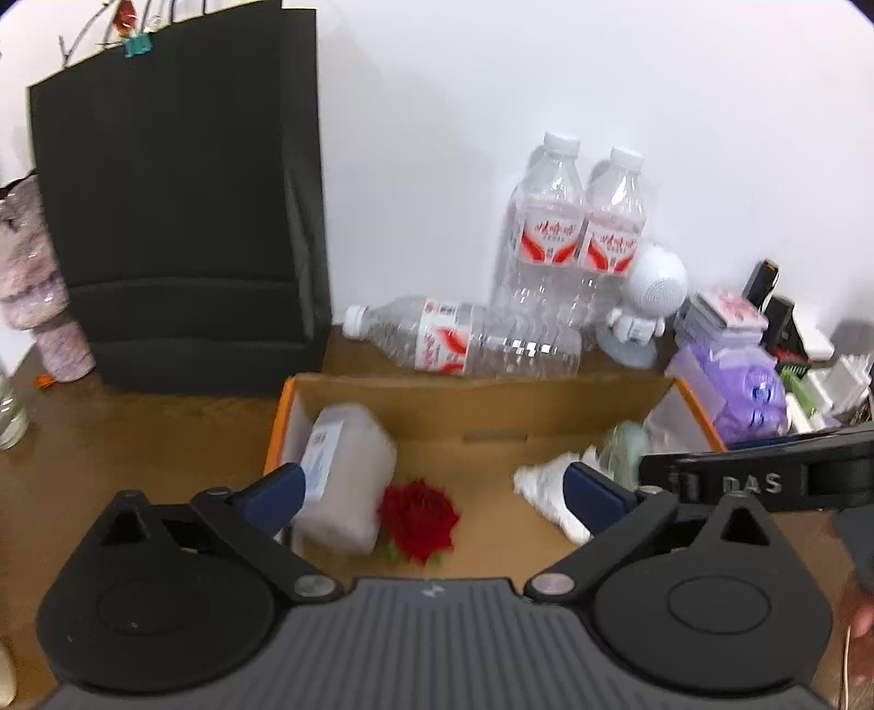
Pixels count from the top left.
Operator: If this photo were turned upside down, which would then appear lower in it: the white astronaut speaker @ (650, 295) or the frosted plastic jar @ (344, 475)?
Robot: the white astronaut speaker
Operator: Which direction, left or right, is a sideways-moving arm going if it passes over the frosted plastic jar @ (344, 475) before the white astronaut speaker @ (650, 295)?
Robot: right
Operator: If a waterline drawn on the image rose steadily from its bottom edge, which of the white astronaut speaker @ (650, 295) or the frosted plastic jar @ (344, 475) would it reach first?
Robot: the frosted plastic jar
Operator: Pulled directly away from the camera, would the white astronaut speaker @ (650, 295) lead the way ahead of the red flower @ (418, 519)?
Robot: yes
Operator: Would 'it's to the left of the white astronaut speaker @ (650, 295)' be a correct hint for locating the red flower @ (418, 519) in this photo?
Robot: yes
